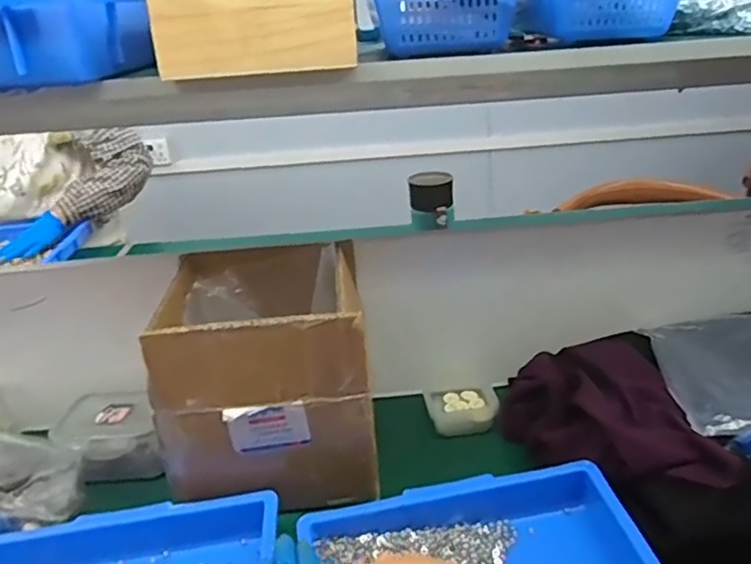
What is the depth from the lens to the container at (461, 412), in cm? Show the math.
Edges: (427, 412), (499, 403)
True size across the view ≈ 8.8 cm
Size in the image = √((499 - 427)² + (412 - 403)²) = 73 px
Focal length ≈ 630 px
Distance = focal length × true size / size in the image = 630 × 8.8 / 73 = 75.9 cm
